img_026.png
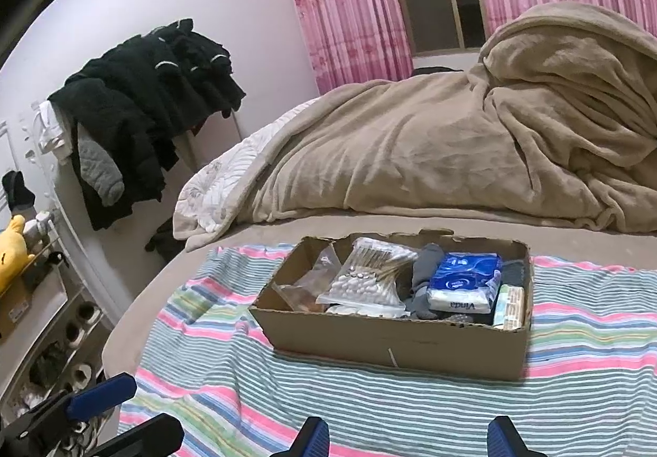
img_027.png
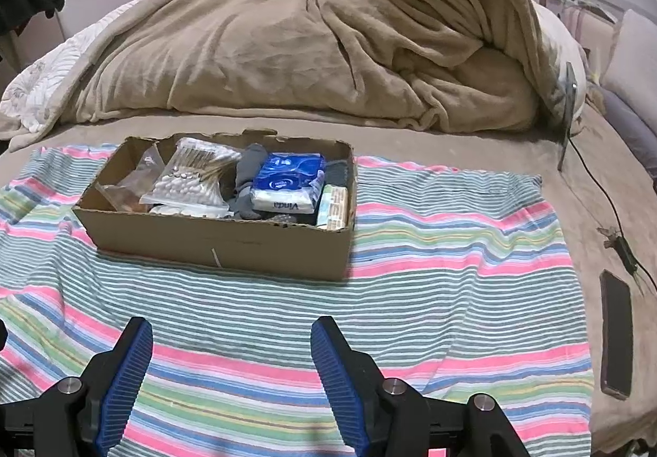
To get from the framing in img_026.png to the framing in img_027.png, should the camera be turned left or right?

right

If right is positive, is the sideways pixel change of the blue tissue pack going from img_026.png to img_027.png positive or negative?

negative

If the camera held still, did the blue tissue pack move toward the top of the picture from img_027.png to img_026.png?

no

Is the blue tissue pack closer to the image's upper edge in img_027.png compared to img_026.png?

yes

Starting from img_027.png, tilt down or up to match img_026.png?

up

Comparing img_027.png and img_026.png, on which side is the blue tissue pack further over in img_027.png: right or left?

left

